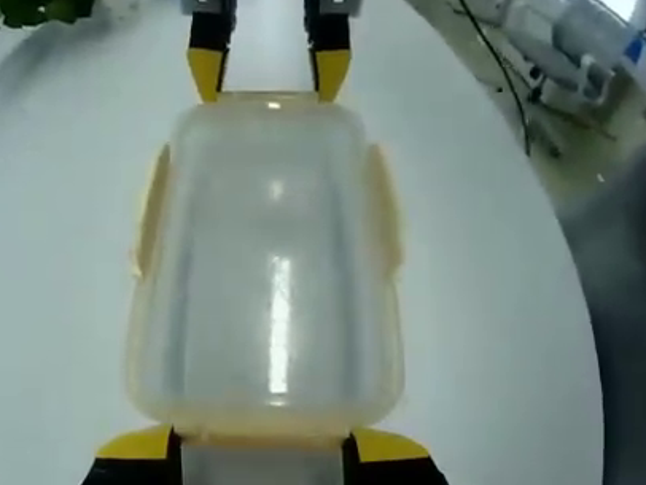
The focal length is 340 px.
**Question:** What's the 3D distance pixel (158, 19) to pixel (198, 31)? Use a full sentence.
**Answer:** The straight-line distance between pixel (158, 19) and pixel (198, 31) is 37.1 cm.

**Question:** How far from the camera would you say pixel (158, 19) is? Use a full sentence.
**Answer:** Pixel (158, 19) lies at roughly 39.1 cm from the camera.

**Question:** Which one is closer up, pixel (179, 226) or pixel (438, 162)? Use a full sentence.
**Answer:** Measured from the camera, the closer of pixel (179, 226) and pixel (438, 162) is pixel (179, 226).

**Question:** From the camera, how far is pixel (513, 259)? Use a full sentence.
**Answer:** The distance from the camera to pixel (513, 259) is 24.4 cm.

**Question:** How far from pixel (179, 226) is pixel (438, 162)? Use a full sentence.
**Answer:** Measured in 3D, the distance from pixel (438, 162) to pixel (179, 226) is 22.0 cm.

**Question:** Which object, pixel (89, 455) or pixel (544, 266), has more distance to the camera? Use a full sentence.
**Answer:** Of the two, pixel (89, 455) and pixel (544, 266), the farther is pixel (544, 266).

**Question:** Depth of pixel (198, 31) from the viewer? Use a full sentence.
**Answer:** The range from the camera to pixel (198, 31) is 15.3 cm.

